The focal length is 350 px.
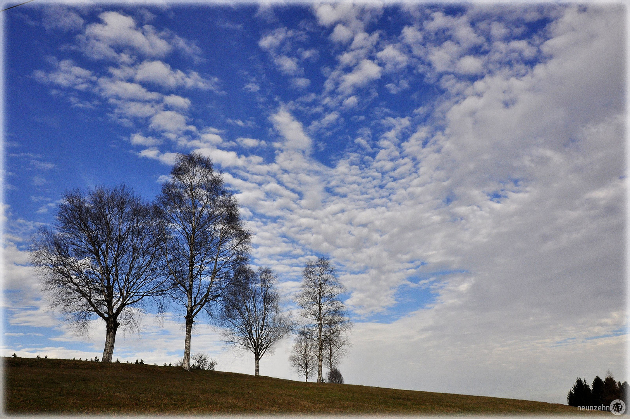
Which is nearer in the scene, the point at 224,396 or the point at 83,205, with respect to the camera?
the point at 224,396

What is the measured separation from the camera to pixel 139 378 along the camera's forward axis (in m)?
18.4

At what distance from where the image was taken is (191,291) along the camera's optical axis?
25422 mm

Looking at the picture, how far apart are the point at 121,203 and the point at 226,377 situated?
1467 centimetres

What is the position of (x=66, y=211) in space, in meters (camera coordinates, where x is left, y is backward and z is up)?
(17.01, -23.81, -0.15)

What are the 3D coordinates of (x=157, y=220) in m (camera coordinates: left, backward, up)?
(11.72, -25.88, -0.79)

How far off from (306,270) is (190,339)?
17312 millimetres

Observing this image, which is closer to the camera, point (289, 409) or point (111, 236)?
point (289, 409)

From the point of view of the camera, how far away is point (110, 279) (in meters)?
24.2

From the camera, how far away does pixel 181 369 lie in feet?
78.8

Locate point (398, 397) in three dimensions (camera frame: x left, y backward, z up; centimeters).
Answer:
(-544, -2270, -1226)

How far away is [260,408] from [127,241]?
1638 centimetres

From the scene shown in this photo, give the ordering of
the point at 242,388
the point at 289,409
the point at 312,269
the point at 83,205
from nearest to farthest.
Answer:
the point at 289,409 → the point at 242,388 → the point at 83,205 → the point at 312,269

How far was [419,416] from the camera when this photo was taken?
16.0 m

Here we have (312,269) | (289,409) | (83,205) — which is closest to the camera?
(289,409)

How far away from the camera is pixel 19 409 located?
11.2m

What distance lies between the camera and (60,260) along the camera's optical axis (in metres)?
22.7

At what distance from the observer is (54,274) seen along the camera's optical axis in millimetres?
22641

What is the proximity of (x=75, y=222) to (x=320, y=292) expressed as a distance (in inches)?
949

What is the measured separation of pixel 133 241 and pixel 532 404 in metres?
31.9

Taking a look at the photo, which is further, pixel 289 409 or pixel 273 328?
pixel 273 328

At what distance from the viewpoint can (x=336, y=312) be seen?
124ft

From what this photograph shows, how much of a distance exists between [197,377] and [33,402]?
436 inches
